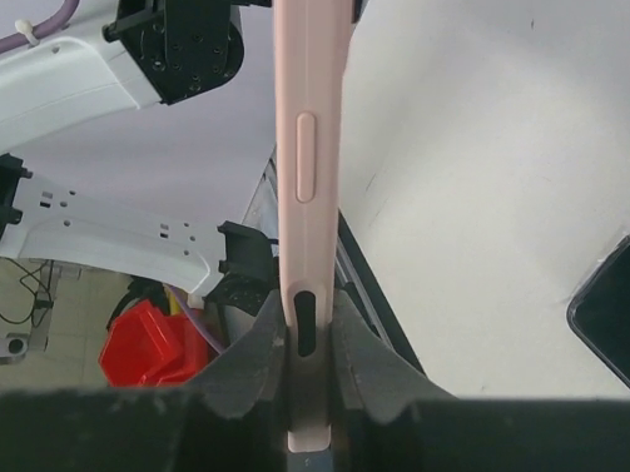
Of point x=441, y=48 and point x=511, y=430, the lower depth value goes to point x=511, y=430.
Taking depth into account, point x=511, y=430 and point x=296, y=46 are 2.7 inches apart.
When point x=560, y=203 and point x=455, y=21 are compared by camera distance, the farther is point x=455, y=21.
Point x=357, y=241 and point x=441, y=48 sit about 8.7 inches from each other.
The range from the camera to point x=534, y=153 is 14.4 inches.
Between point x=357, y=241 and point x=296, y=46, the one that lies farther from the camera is point x=357, y=241.
